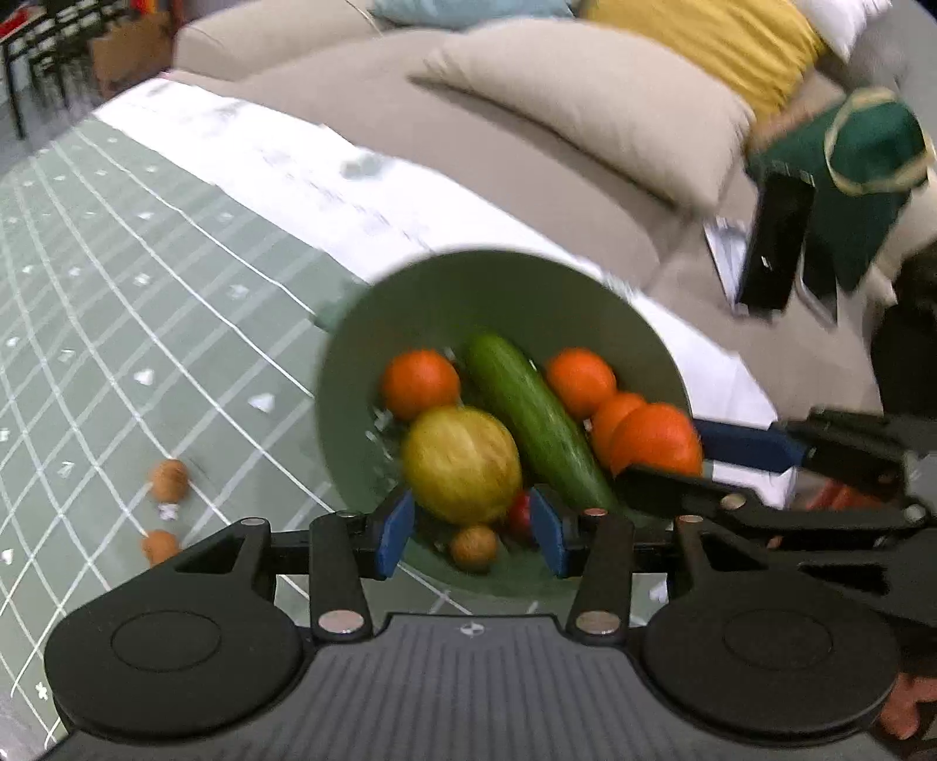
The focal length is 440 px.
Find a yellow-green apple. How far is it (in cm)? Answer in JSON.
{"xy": [463, 466], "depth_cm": 20.7}
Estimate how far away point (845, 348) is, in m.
0.408
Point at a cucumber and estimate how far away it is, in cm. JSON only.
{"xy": [527, 416], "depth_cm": 24.7}
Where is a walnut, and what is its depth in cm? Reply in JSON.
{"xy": [473, 548], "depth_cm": 21.5}
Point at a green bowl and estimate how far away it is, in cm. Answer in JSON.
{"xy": [504, 281], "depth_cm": 26.7}
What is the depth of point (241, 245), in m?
0.329
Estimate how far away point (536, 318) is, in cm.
28.2
